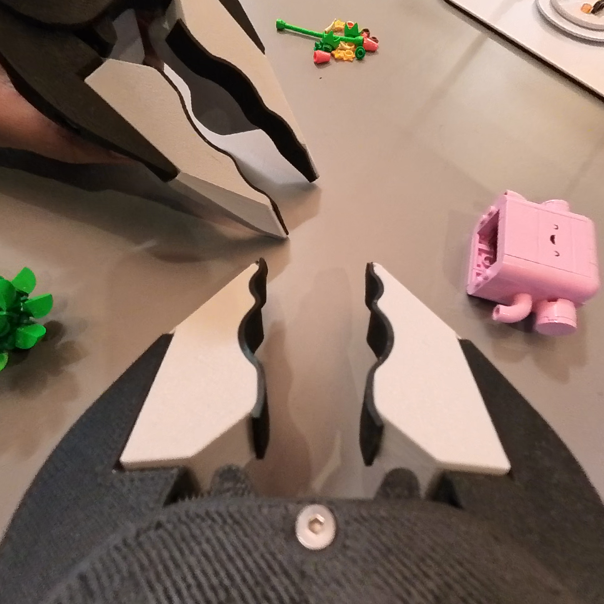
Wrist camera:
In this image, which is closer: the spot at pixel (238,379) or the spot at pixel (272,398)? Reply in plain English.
The spot at pixel (238,379) is in front.
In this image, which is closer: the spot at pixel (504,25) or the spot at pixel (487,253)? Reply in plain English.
The spot at pixel (487,253) is in front.
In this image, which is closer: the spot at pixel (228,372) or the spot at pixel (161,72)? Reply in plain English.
The spot at pixel (228,372) is in front.
